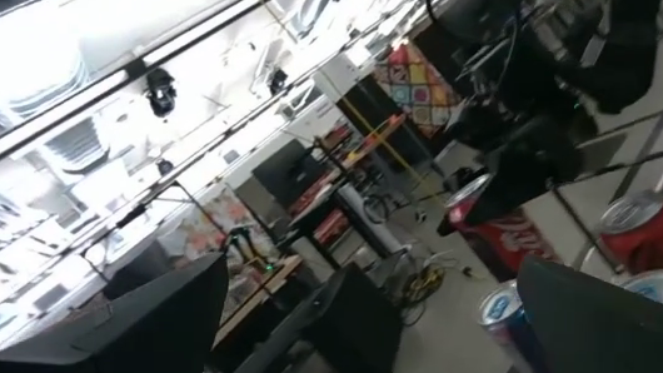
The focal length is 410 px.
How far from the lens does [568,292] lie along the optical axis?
8.4cm

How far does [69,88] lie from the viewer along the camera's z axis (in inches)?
105.90

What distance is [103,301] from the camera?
4.01m

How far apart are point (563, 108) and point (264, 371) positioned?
2.69 meters

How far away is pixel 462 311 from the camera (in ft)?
7.85

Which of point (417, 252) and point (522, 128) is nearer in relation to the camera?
point (522, 128)

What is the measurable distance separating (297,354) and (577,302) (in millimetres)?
3146

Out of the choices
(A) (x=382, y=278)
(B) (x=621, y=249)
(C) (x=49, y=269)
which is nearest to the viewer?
(B) (x=621, y=249)

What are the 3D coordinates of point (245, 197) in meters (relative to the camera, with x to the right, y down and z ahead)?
(-0.904, 0.115, 4.299)

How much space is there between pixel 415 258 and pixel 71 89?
2.90 meters

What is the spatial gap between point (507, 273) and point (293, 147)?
10.291 ft

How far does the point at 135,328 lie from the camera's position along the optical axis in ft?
0.22

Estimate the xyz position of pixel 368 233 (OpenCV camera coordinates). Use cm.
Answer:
(32.6, 41.6, 356.6)

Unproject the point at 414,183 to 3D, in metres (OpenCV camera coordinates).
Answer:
(0.973, -0.034, 4.733)

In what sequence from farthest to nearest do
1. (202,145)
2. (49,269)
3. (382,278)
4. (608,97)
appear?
(202,145) → (49,269) → (382,278) → (608,97)

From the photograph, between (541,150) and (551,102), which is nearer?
(541,150)

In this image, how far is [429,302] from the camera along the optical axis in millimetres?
2744

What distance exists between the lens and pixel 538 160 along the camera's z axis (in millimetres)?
362

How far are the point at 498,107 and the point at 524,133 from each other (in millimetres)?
78

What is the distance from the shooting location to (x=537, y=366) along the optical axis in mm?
323

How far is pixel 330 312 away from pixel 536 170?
2.08 meters

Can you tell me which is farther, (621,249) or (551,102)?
(551,102)

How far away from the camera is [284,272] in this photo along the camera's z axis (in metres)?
2.73
